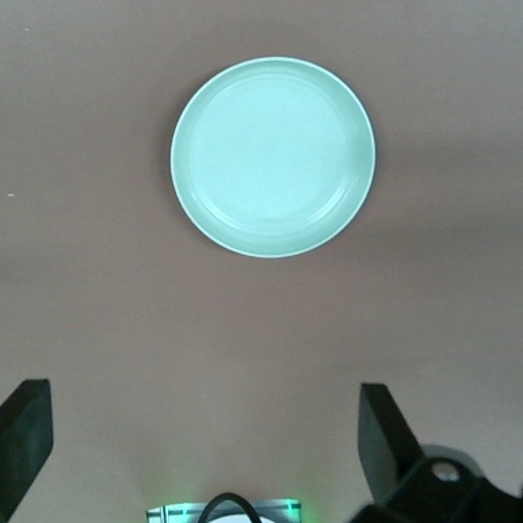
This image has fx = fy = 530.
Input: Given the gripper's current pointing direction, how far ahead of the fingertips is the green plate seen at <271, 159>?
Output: About 372 mm along the axis.
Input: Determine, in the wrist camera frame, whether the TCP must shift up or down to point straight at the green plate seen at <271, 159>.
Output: Go up.
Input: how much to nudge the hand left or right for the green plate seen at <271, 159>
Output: Roughly 42 mm right for the green plate seen at <271, 159>.
